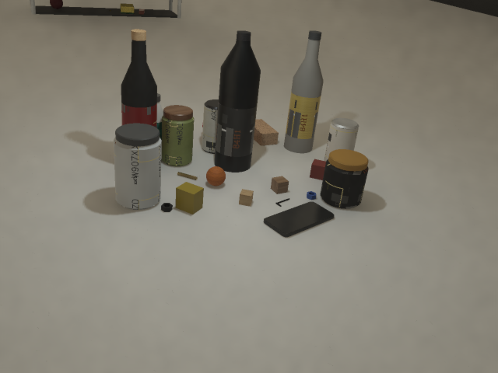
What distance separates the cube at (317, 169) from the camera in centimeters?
The cube at (317, 169) sits about 116.8 centimeters away.
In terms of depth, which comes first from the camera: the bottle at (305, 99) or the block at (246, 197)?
It looks like the block is nearer.
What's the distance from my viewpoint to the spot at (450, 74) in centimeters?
The spot at (450, 74) sits about 225.3 centimeters away.
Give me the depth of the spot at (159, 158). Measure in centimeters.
That's 96.3 centimeters.
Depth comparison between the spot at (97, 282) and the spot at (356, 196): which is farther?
The spot at (356, 196), by depth.
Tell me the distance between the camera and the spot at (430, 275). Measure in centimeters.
About 88.2 centimeters from the camera.
